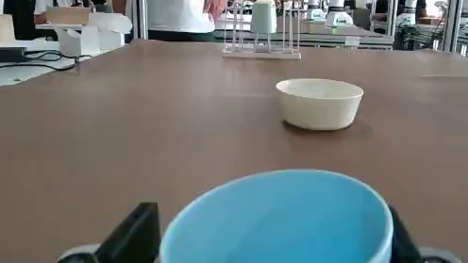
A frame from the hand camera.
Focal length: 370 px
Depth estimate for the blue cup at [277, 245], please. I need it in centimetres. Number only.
15.2

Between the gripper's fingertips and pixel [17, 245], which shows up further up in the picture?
the gripper's fingertips

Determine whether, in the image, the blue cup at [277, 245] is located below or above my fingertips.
below

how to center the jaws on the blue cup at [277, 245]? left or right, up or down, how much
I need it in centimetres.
right 0.4 / down 1.4

